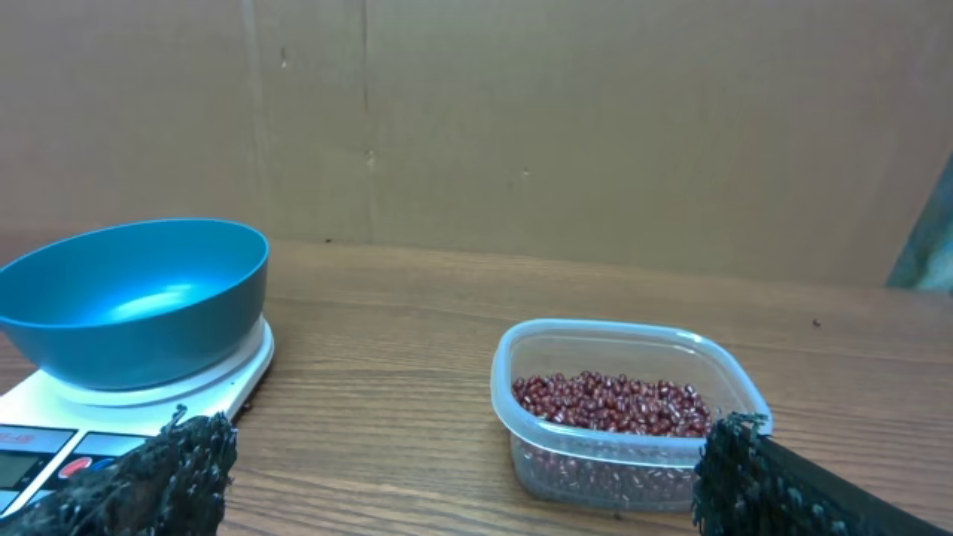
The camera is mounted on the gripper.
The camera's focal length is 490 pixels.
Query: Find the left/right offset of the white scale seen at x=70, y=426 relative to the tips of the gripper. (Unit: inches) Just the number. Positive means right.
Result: -10.1
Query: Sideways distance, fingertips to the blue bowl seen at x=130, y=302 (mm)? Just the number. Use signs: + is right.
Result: -281
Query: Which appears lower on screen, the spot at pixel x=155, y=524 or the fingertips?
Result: the spot at pixel x=155, y=524
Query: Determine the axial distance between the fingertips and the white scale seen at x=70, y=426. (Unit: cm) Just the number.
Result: 16.0
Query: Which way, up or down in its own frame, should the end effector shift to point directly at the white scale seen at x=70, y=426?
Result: down
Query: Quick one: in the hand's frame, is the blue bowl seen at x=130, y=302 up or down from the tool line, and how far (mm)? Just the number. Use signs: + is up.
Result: -119
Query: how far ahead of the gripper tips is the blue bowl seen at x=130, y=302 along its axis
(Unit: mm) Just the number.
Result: 269
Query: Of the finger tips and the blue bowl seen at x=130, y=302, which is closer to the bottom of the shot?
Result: the finger tips
